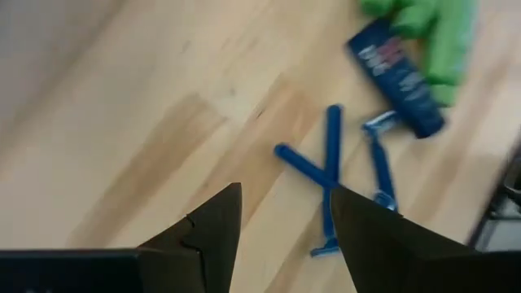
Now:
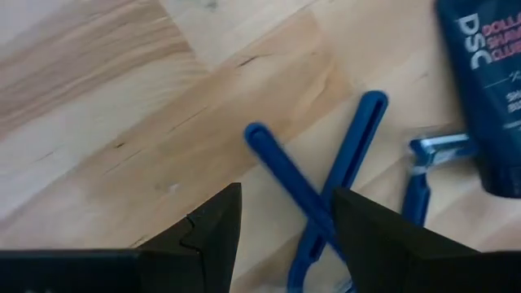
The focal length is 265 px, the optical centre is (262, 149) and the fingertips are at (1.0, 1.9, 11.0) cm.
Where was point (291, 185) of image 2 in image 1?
[308, 171]
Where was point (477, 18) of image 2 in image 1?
[374, 47]
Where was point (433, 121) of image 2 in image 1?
[372, 109]
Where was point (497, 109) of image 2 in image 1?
[399, 92]
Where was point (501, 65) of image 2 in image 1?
[392, 68]
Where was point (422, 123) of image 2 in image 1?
[365, 112]
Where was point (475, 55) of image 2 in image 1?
[374, 69]
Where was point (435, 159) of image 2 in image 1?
[380, 130]
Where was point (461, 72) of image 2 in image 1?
[374, 78]
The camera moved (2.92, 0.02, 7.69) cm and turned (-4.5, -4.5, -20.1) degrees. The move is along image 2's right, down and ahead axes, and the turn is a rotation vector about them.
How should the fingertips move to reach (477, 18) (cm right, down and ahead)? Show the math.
Same point in image 1: (374, 47)
Lens distortion: small
Corrected for the turn = (374, 47) rotated by (4.5, 4.5, 20.1) degrees = (437, 70)
Parallax in y = 70 - 18 = 52 px
Pixels from centre = 70 - 149 = -79 px
Depth = (focal length × move down - pixels from centre × move ahead) / parallax = (265 × 0.02 - (-79) × 7.69) / 52 = (5.3 - (-607.51)) / 52 = 612.81 / 52 = 11.8 cm
Right of the camera = (x - centre x) × depth / focal length = (477 - 262) × 11.8 / 265 = 9.6 cm
Down from the camera = (y - centre y) × depth / focal length = (18 - 149) × 11.8 / 265 = -5.8 cm
Offset = (right, down, depth) - fingertips = (9.6, -5.8, 11.8) - (1.0, 1.9, 11.0) = (8.6, -7.7, 0.8) cm
If I closed now, would that point be between the fingertips? no
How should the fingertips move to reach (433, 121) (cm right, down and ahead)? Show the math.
Same point in image 1: (372, 109)
Lens distortion: small, but the shift is too small to rely on once the turn is undone
Depth ≈ 13.5 cm
Right of the camera = (x - centre x) × depth / focal length = (433 - 262) × 13.5 / 265 = 8.7 cm
Down from the camera = (y - centre y) × depth / focal length = (121 - 149) × 13.5 / 265 = -1.4 cm
Offset = (right, down, depth) - fingertips = (8.7, -1.4, 13.5) - (1.0, 1.9, 11.0) = (7.7, -3.3, 2.5) cm
If I closed now, would that point be between the fingertips? no
